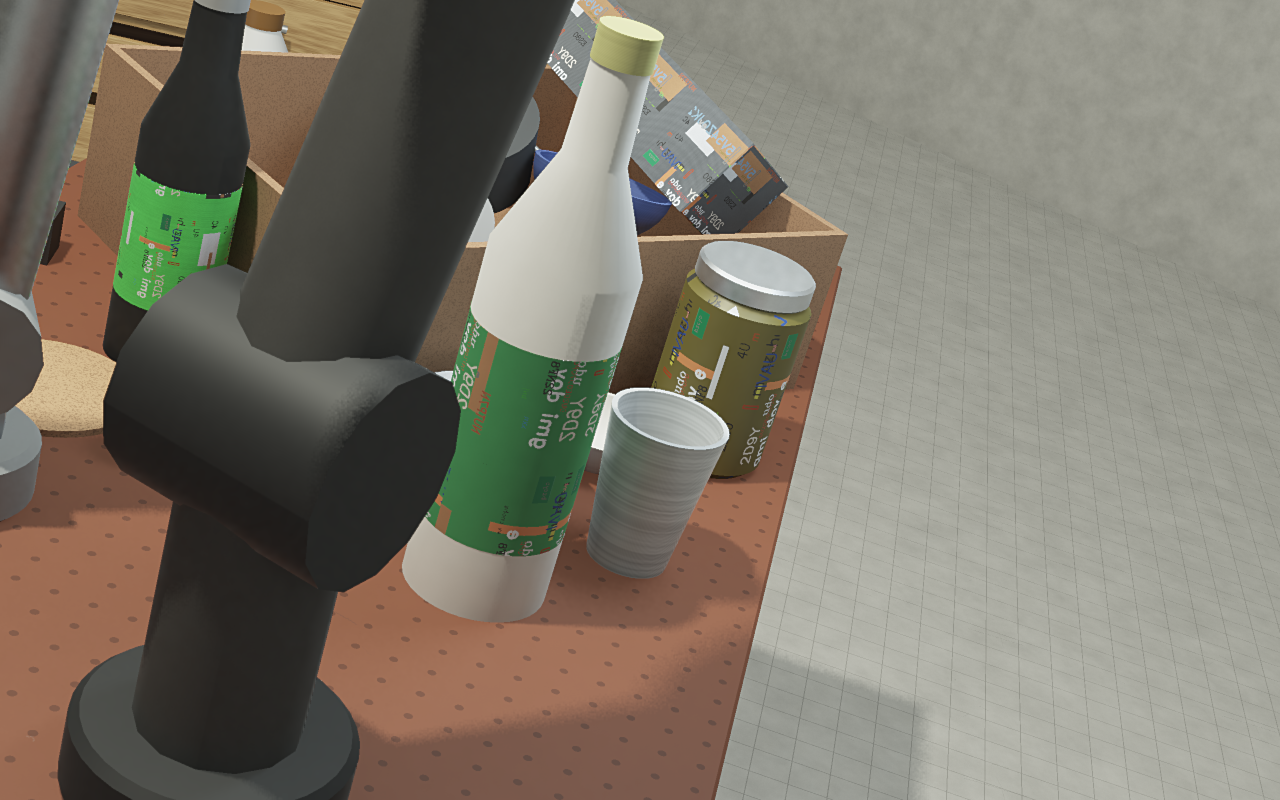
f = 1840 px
### From where this photo was taken, how far away is the box located at (679, 134)? No need to be exact.
124 cm

### Given point (170, 268) and the bottle located at (540, 353), return the one closer to the camera.
the bottle located at (540, 353)

### what's the gap in depth from the cup located at (650, 478) to point (815, 788)
No need to be exact.
101 cm

### Tell me the distance between the cup located at (650, 478) and the box located at (679, 134). No need to be exact.
35 cm

